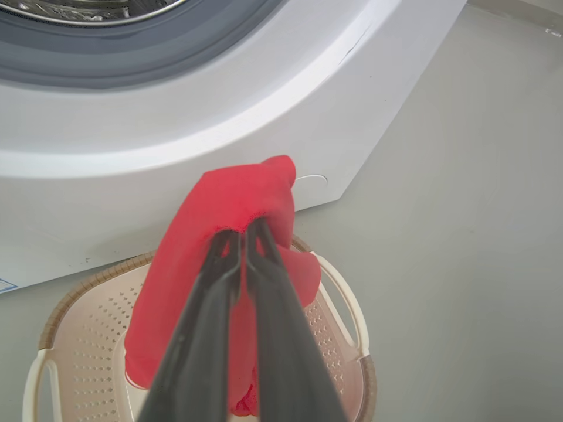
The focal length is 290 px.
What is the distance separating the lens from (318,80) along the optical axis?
0.276 meters

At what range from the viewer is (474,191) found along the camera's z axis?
2.150 ft

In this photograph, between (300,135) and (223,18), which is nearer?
(223,18)

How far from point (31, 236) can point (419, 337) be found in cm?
55.1

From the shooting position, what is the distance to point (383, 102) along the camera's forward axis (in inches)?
13.45

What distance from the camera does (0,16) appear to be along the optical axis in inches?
7.43

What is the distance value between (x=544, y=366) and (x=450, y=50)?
90.4cm

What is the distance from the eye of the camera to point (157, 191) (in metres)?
0.315

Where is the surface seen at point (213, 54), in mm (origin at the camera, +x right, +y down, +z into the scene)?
(-55, -126, 226)

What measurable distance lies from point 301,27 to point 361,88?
3.72 inches

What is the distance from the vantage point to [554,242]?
619 millimetres

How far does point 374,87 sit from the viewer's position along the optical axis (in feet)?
1.026

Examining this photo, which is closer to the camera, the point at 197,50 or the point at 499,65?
the point at 197,50

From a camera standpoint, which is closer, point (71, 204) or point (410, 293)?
point (71, 204)

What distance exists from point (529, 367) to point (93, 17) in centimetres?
74.0

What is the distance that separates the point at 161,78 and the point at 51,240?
238 mm

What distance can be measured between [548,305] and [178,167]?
0.660 metres

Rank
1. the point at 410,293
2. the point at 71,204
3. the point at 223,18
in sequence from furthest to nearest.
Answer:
the point at 410,293 → the point at 71,204 → the point at 223,18

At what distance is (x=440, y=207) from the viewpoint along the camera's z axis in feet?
2.029

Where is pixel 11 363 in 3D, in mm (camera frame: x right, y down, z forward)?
(-369, 210, 354)

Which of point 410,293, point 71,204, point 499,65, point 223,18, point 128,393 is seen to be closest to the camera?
point 223,18

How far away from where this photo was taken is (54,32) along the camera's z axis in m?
0.213

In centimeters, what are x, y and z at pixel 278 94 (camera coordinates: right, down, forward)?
(-0.4, -11.5, 28.6)
